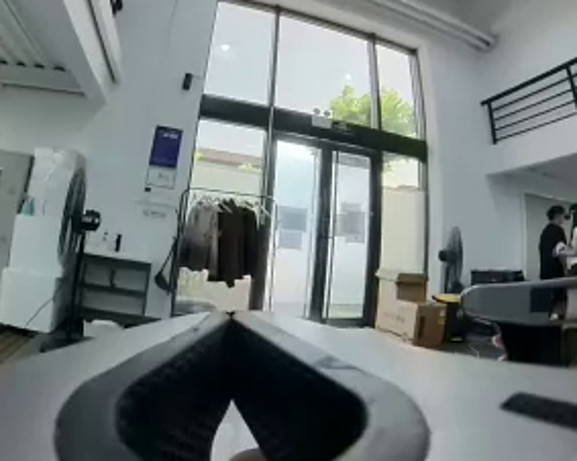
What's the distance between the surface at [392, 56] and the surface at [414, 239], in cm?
307.1

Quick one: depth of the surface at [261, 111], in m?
3.740

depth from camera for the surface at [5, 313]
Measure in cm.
200.5

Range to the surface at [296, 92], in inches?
157.3

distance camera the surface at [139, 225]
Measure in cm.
293.6

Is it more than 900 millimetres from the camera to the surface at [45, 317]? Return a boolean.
True

